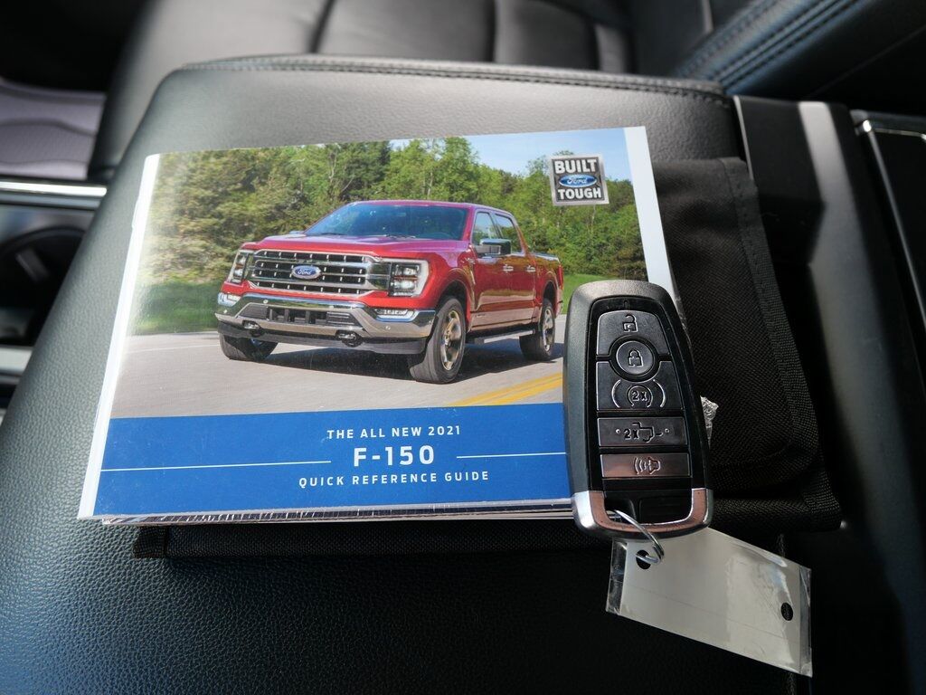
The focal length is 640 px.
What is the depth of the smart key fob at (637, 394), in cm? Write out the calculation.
Endpoints: (622, 279), (644, 538)
Actual size: about 8.2 cm
Apparent size = sqrt((644 - 622)^2 + (538 - 279)^2) = 260 px
Depth = focal length * actual size / apparent size = 640 * 8.2 / 260 = 20.2 cm
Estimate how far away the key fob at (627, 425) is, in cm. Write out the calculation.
Endpoints: (625, 280), (643, 537)
Actual size: about 8.1 cm
Apparent size = sqrt((643 - 625)^2 + (537 - 280)^2) = 258 px
Depth = focal length * actual size / apparent size = 640 * 8.1 / 258 = 20.1 cm
